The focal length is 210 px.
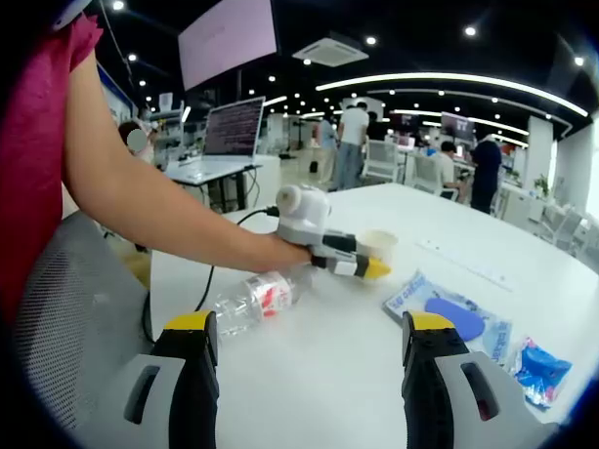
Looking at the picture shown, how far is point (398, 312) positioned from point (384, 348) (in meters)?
0.06

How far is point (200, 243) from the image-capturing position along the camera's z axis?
21.4 centimetres

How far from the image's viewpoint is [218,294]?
30.5 cm

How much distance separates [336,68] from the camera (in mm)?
3545

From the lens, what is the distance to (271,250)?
265mm

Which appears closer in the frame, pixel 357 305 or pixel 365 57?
pixel 357 305

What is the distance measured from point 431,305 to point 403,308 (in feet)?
0.16

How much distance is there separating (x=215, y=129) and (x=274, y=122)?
473.0 cm

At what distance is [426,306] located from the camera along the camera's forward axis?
0.26 metres

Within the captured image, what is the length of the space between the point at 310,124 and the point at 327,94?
3.356 feet

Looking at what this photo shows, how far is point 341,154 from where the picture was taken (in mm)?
3146

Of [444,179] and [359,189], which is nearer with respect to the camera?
[359,189]

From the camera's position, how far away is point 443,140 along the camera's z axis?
2.39 metres

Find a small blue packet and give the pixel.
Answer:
(540, 369)

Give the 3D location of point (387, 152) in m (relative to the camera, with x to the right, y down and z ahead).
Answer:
(1.210, -0.996, 2.565)

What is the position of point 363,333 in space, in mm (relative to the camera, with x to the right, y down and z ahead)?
(84, 145, 238)

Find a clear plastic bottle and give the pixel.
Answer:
[254,299]

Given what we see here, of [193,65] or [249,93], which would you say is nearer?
[193,65]

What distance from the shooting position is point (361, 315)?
26.8 cm
